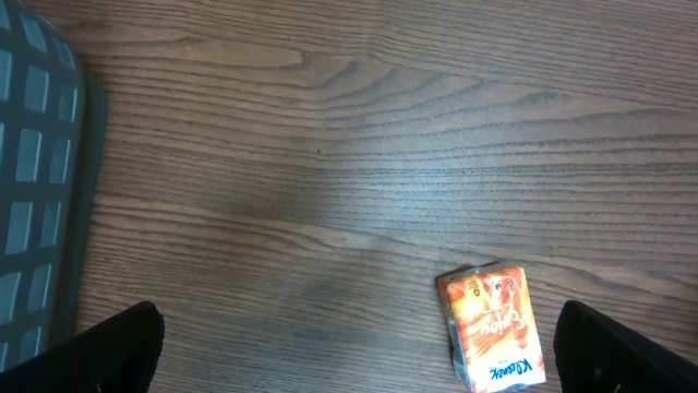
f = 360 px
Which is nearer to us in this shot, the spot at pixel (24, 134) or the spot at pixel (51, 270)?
spot at pixel (24, 134)
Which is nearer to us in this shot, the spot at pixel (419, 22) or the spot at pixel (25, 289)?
spot at pixel (25, 289)
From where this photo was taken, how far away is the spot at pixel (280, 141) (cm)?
25.3
